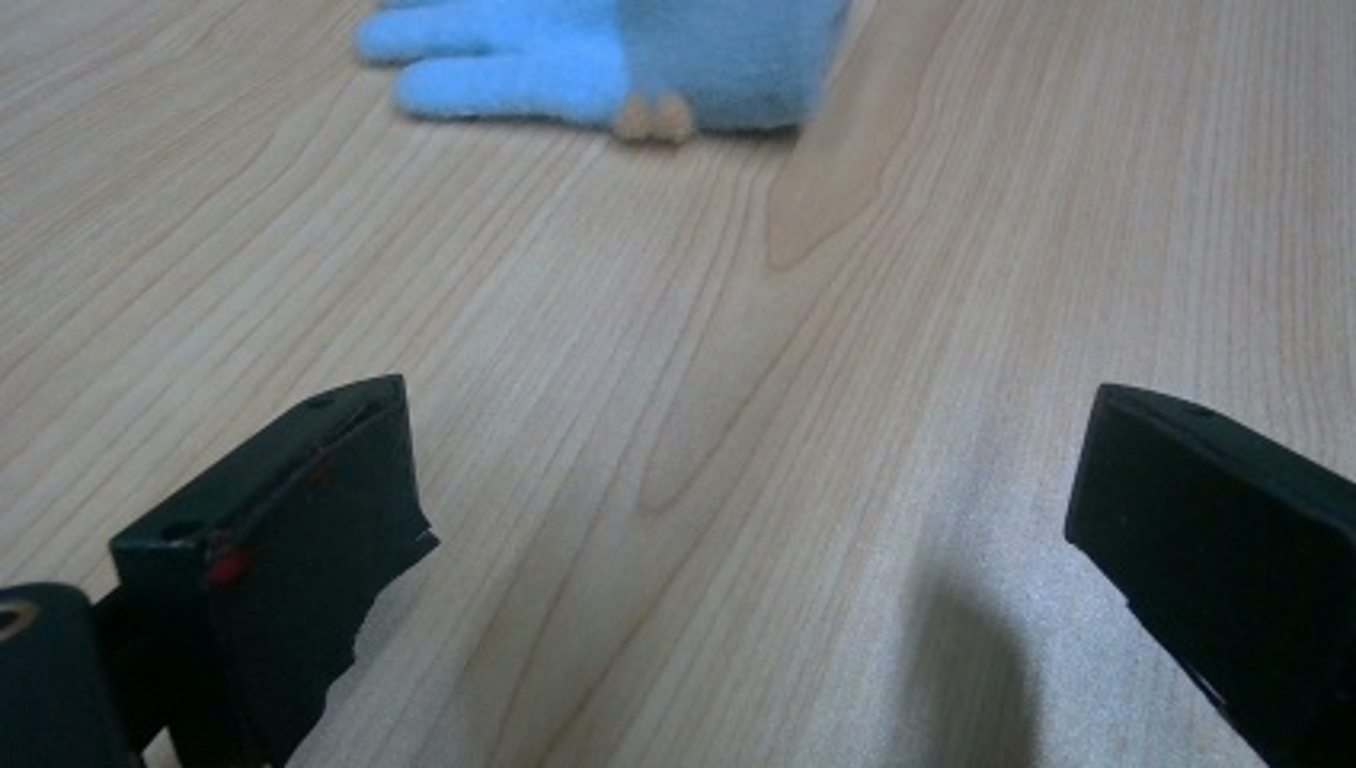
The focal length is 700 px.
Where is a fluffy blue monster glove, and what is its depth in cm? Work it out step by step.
Location: (657, 68)
Opposite edges: (404, 70), (823, 70)
Size in the image = 823 - 404 = 419 px
Actual size ≈ 10.4 cm
Depth = focal length × actual size / size in the image = 700 × 10.4 / 419 = 17.4 cm
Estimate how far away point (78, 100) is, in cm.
18.2
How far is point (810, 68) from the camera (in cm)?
15.5
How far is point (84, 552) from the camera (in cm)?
11.5
